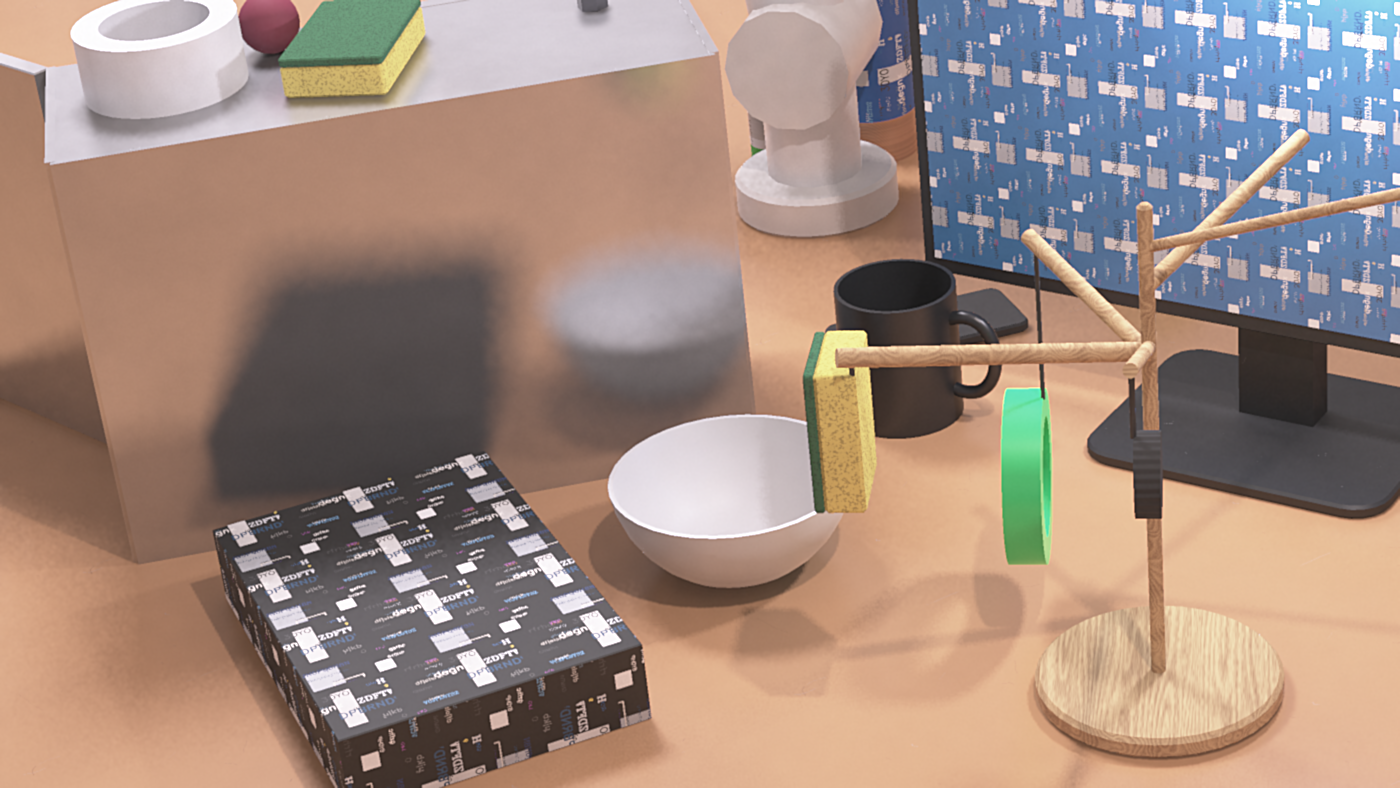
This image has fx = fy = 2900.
From where the picture was taken, the spot at pixel <948, 391> is about 2.06m away.
The camera sees the ball at <269, 24> at a depth of 1.99m.
The sponge at <352, 48> sits 1.93m from the camera.
